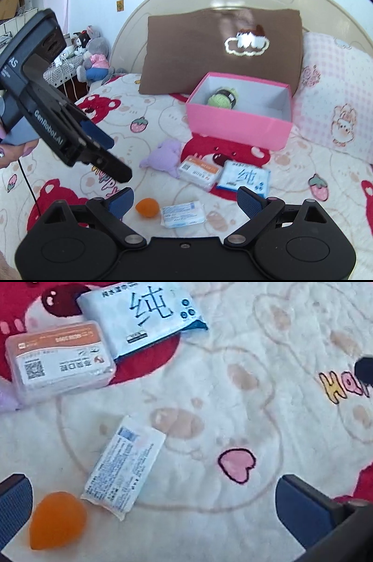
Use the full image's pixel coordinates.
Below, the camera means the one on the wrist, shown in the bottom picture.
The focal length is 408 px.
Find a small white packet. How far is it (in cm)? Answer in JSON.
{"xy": [125, 465], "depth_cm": 33.7}
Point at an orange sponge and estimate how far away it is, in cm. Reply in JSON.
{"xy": [58, 520], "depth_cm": 29.9}
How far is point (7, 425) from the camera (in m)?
0.342
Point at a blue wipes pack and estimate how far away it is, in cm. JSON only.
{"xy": [146, 313], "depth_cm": 41.4}
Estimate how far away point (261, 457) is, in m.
0.396
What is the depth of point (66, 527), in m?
0.301
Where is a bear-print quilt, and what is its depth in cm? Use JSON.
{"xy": [255, 386], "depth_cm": 43.7}
